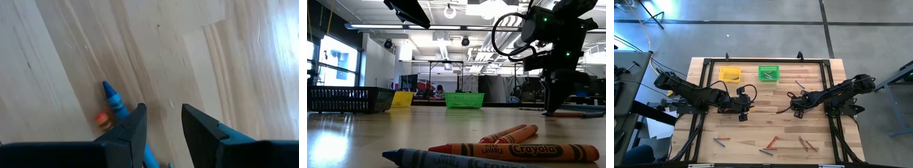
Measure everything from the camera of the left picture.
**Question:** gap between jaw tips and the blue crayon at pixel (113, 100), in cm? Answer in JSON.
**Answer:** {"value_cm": 3.8}

